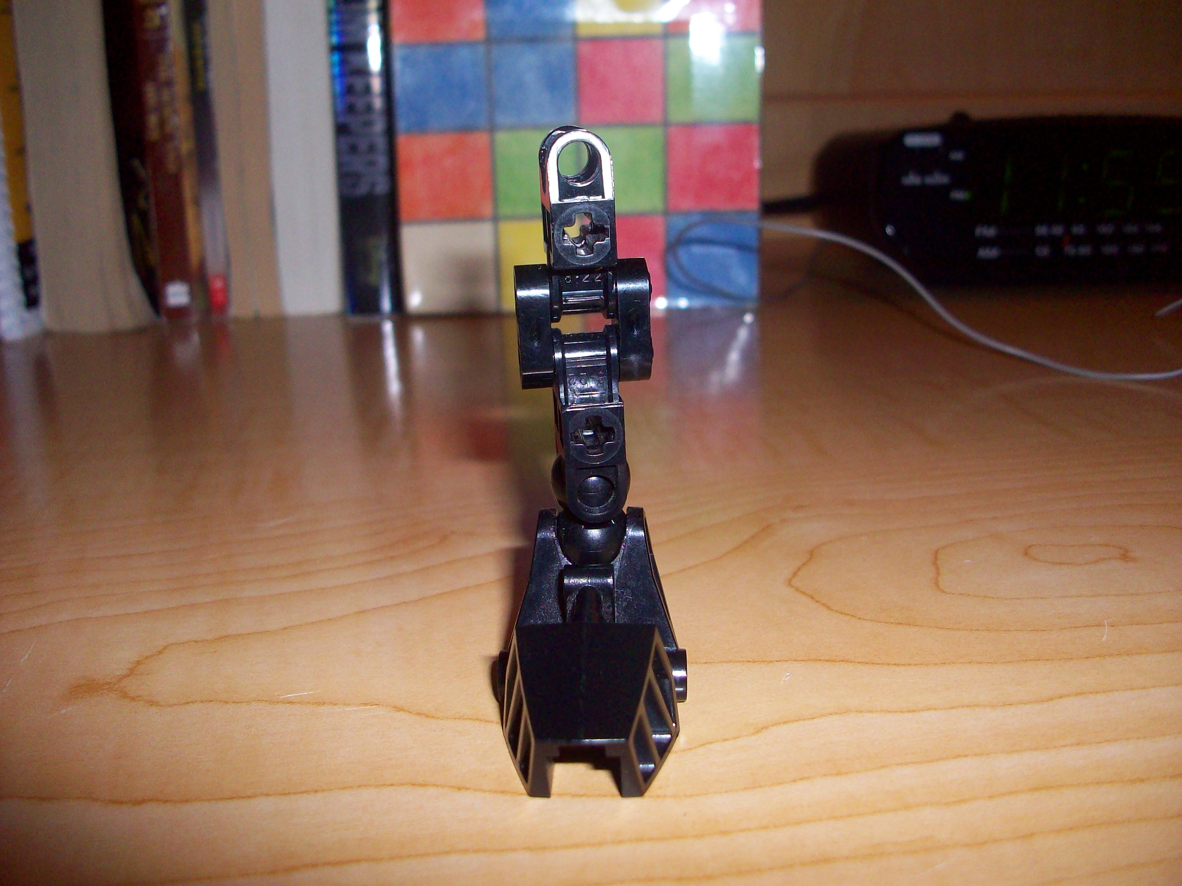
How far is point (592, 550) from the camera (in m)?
0.137
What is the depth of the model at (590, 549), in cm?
14.9
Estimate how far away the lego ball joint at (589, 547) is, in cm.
14.9
